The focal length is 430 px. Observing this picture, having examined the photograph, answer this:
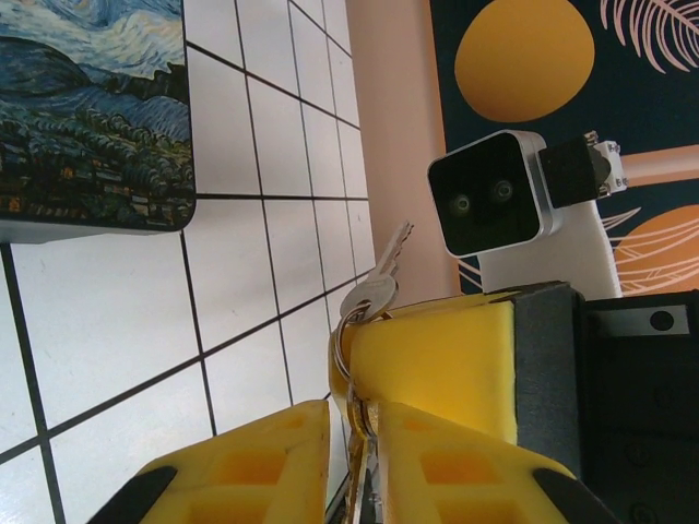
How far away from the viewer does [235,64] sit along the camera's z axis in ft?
1.082

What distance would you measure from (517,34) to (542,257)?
0.549 meters

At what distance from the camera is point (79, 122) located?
12.0 cm

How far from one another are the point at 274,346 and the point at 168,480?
29.2 centimetres

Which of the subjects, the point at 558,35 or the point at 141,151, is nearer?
the point at 141,151

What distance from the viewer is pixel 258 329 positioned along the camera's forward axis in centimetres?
32.9

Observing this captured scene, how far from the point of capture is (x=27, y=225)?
0.109m

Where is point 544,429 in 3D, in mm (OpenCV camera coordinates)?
(46, 39, 101)

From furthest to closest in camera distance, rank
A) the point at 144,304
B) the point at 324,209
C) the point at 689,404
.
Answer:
the point at 324,209
the point at 144,304
the point at 689,404

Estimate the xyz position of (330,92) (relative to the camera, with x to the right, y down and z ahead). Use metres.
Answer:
(-0.020, -0.206, 0.516)

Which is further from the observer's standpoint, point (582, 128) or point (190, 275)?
point (582, 128)

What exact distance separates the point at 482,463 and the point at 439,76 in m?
0.646

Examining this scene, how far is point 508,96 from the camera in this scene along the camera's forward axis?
0.603 m

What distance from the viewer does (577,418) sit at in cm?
11.3

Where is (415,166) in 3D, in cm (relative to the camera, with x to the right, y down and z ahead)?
(10.2, -14.6, 64.4)

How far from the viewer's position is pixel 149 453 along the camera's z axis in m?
0.224

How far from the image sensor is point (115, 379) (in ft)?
0.684

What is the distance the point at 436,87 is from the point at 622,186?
1.671 ft

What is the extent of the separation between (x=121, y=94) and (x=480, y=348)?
0.129 meters

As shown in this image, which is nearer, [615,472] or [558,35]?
[615,472]

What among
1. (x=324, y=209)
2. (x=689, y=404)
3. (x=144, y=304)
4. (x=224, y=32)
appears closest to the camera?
(x=689, y=404)

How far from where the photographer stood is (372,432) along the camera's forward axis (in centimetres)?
9.6

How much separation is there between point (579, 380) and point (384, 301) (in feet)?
0.209
